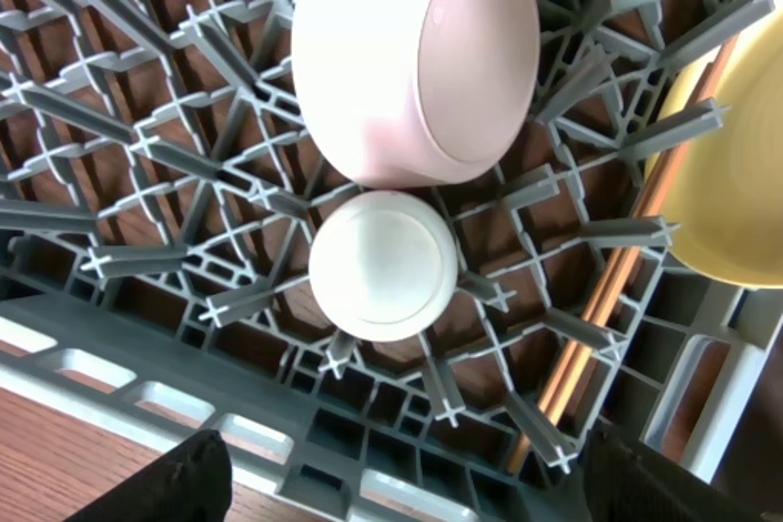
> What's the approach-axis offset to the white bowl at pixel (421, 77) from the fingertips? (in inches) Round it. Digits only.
5
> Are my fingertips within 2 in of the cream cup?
No.
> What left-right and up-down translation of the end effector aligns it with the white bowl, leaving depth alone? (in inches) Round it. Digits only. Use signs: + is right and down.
(0, -2)
